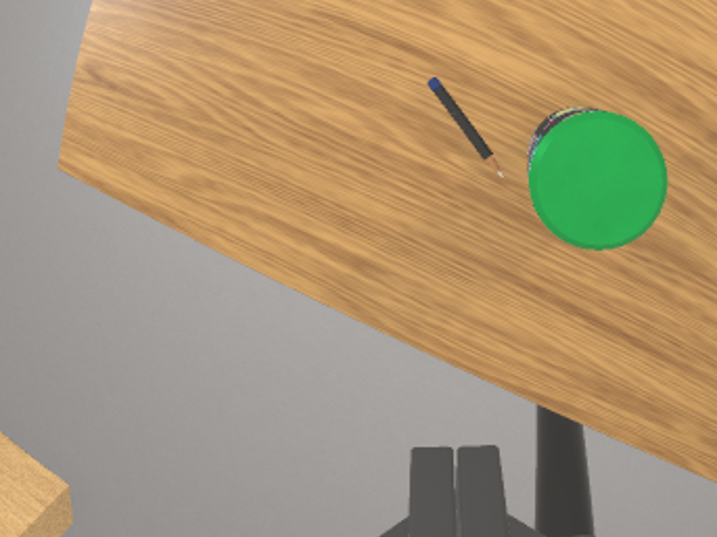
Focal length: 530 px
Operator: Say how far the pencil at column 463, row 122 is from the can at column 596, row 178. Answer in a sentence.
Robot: It's about 13.2 centimetres.
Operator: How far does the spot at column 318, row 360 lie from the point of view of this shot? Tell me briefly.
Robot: 138.0 centimetres from the camera.
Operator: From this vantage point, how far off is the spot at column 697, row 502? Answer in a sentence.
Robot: I'd say 118.7 centimetres.
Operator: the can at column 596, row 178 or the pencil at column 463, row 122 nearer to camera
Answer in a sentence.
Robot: It's the can.
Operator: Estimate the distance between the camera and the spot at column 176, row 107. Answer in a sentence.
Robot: It's 42.6 centimetres away.
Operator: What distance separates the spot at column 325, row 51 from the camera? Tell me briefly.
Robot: Somewhere near 37.5 centimetres.
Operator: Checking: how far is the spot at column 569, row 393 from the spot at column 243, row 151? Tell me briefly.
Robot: approx 33.2 centimetres
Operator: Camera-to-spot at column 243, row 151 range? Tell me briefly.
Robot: Roughly 42.0 centimetres.
